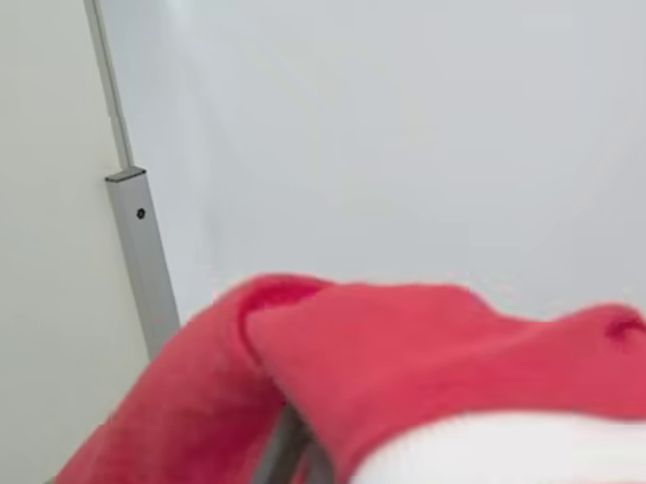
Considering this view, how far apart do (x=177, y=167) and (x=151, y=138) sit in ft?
0.139

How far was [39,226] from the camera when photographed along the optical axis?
0.768 meters

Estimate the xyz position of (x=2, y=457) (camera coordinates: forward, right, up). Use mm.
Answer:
(754, -311, -209)

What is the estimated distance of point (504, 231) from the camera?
0.674 meters

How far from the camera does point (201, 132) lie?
2.911 feet

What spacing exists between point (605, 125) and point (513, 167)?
0.257 ft

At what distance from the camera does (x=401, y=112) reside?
705 millimetres

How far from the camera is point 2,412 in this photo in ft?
2.463

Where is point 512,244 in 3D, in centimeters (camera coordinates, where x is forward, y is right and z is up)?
(67.4, 16.2, -0.2)

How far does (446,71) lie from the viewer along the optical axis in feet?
2.200

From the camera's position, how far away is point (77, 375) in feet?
2.655

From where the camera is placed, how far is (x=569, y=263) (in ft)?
2.172

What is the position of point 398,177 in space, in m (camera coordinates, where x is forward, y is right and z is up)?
(0.720, 0.068, 0.058)

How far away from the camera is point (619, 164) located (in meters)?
0.627
